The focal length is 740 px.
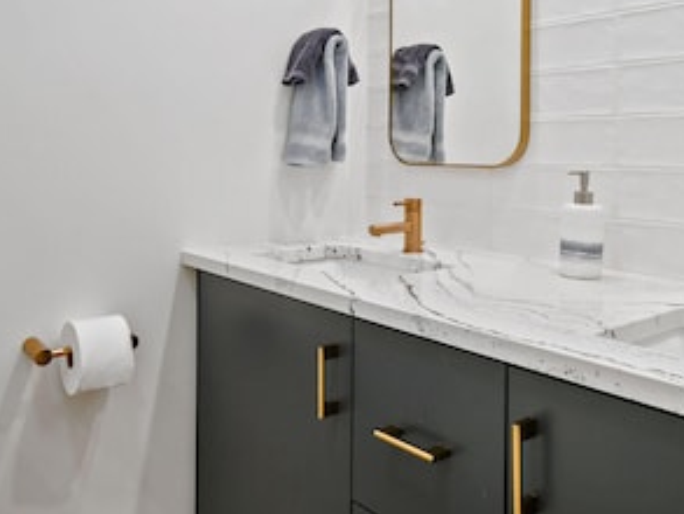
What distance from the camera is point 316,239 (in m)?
1.92

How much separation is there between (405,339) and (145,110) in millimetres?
811

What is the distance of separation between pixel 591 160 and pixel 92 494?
4.09 ft

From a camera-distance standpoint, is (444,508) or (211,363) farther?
(211,363)

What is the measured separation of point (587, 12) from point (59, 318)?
1.23 meters

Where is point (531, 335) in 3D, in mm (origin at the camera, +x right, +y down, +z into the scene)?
(239, 97, 962)

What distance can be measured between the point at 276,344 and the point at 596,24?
0.88 m

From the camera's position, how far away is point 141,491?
5.55 feet

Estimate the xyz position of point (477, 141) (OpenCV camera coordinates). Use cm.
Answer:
(31, -27, 169)

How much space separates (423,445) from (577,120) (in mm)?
754

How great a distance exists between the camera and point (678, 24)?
1.31 meters

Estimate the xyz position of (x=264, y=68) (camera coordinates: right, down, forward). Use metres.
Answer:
(-0.19, -0.45, 1.76)

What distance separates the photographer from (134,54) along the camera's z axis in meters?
1.55

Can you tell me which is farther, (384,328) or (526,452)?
(384,328)

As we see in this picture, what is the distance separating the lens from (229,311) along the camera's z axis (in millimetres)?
1594

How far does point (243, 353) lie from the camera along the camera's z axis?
1.55 m

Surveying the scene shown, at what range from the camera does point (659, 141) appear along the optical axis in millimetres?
1366

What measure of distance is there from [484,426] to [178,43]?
3.51 feet

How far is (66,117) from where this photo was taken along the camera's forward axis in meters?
1.48

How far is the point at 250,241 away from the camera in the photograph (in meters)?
1.81

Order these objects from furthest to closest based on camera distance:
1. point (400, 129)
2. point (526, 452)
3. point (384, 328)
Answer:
point (400, 129) > point (384, 328) > point (526, 452)

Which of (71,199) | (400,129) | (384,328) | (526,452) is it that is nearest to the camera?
(526,452)

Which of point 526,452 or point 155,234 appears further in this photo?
point 155,234
